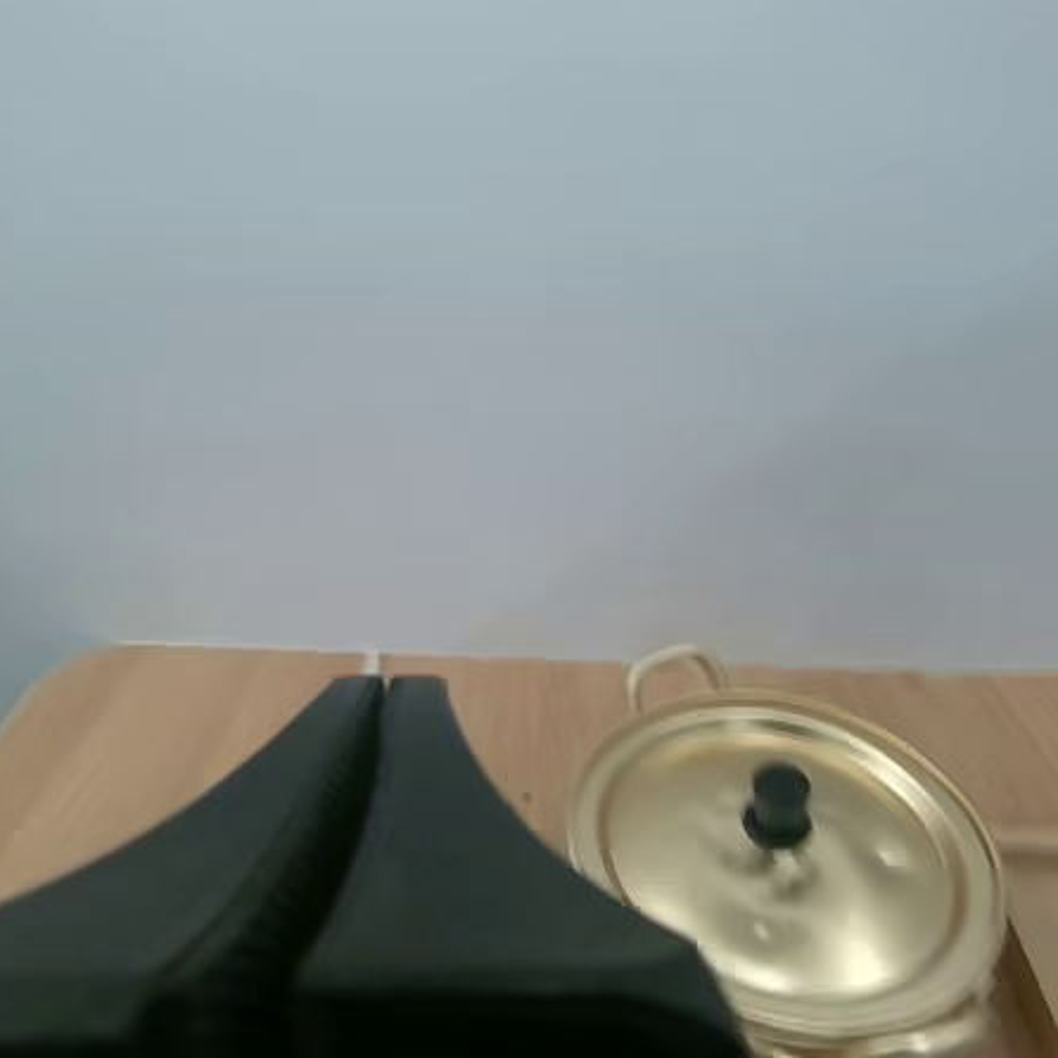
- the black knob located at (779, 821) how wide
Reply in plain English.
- Looks like 2.2 centimetres.
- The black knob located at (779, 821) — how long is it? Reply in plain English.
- About 3.2 centimetres.
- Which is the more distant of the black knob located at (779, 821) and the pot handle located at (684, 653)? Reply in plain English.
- That would be the pot handle.
